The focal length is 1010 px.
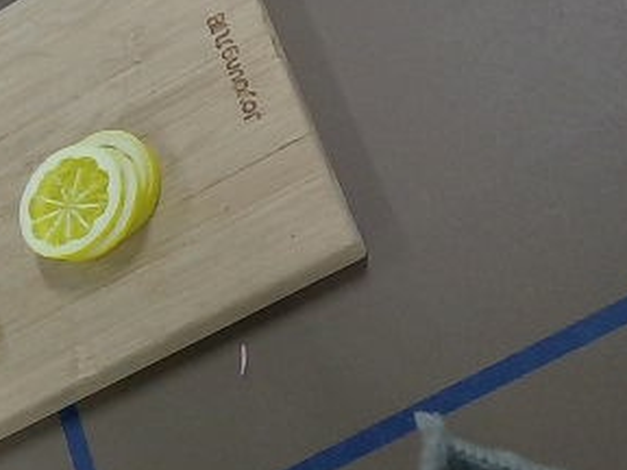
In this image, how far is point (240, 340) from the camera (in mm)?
471

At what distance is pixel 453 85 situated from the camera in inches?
18.70

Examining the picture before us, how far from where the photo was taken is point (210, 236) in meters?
0.477

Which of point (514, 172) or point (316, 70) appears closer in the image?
point (514, 172)

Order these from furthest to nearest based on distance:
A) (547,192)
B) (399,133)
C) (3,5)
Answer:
(3,5)
(399,133)
(547,192)

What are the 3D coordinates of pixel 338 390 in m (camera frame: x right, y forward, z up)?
(0.011, 0.445, -0.069)

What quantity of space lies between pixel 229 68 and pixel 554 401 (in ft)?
0.747

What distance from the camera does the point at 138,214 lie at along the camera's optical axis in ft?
1.588

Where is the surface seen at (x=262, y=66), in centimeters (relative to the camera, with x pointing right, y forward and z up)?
(-2.5, 50.0, 8.4)

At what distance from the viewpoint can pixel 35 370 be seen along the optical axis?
1.599 ft

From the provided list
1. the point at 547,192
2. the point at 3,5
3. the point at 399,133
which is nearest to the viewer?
the point at 547,192

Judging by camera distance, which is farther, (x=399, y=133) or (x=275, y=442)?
(x=399, y=133)

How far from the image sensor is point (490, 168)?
454 mm

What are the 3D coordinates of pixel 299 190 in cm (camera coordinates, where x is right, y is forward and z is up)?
(-0.7, 46.8, 2.1)

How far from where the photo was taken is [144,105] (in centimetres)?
51.8

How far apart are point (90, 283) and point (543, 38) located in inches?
9.68

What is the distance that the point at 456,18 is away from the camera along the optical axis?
0.487m

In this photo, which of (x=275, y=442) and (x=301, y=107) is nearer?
(x=275, y=442)

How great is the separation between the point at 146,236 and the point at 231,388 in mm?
86

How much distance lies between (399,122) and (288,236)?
7.7 centimetres

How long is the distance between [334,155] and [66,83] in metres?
0.160

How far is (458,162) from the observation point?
46.1 cm

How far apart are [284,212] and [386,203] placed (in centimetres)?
4.8
